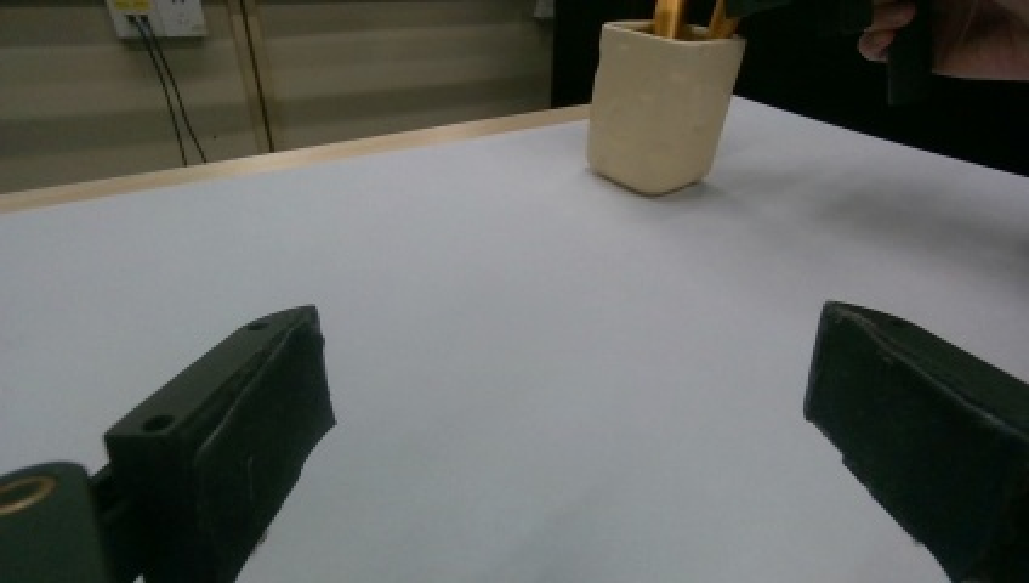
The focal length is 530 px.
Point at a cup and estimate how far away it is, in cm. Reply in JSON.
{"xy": [661, 103], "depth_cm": 35.0}
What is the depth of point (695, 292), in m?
0.293
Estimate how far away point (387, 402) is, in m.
0.213
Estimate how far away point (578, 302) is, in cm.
27.8
